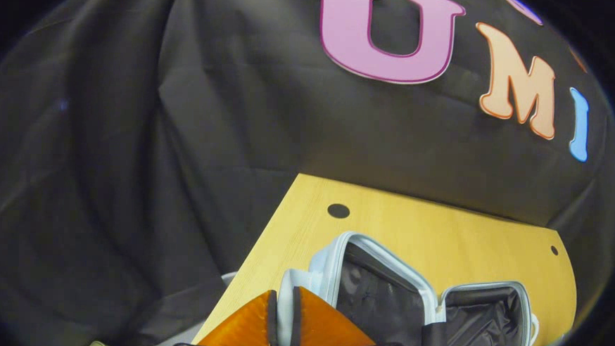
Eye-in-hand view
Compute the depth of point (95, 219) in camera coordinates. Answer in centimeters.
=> 33.4 cm.
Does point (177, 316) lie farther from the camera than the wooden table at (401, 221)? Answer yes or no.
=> Yes.
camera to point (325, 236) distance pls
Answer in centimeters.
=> 43.4 cm.
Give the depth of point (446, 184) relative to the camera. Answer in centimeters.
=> 51.9 cm.
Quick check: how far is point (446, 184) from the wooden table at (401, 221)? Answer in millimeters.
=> 181 mm.
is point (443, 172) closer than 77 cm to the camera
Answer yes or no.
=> Yes.
